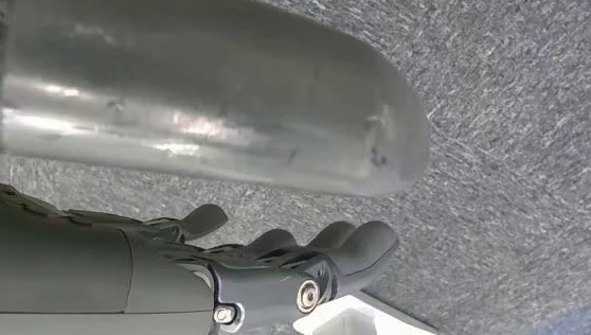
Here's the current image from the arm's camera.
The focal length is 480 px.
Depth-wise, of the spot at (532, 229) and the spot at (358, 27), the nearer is the spot at (358, 27).
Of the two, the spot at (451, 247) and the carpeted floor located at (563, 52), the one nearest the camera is the carpeted floor located at (563, 52).
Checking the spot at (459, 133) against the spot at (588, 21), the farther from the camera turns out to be the spot at (459, 133).
